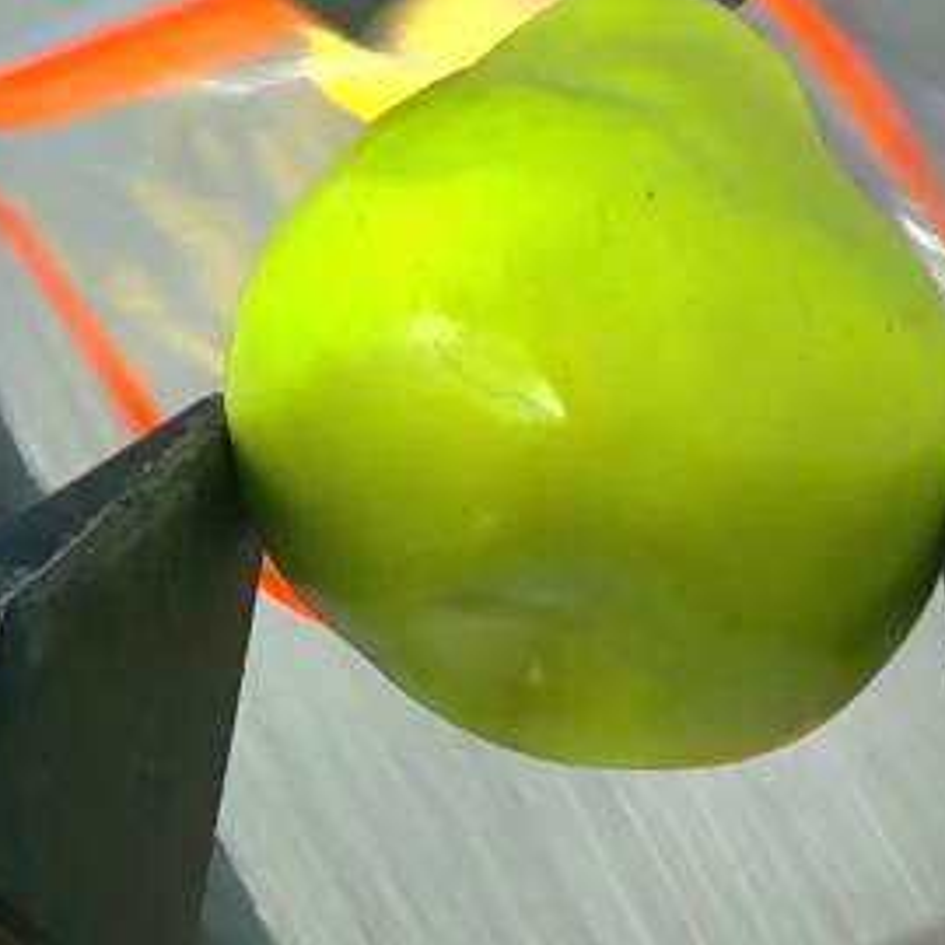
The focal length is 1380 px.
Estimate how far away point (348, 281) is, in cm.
11.8
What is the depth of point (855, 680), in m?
0.133
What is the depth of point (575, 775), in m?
0.451
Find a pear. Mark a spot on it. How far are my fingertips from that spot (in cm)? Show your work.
Where the fingertips would meet: pixel (609, 440), depth ~ 14.9 cm
Pear: pixel (603, 383), depth ~ 11.2 cm
Forward = object depth - fingertip depth = 11.2 - 14.9 = -3.7 cm
Right of the fingertips ~ 0.0 cm
Down from the fingertips ~ -0.9 cm
Total distance = sqrt(forward**2 + right**2 + down**2) = sqrt((-3.7)**2 + 0.0**2 + (-0.9)**2) = 3.8 cm
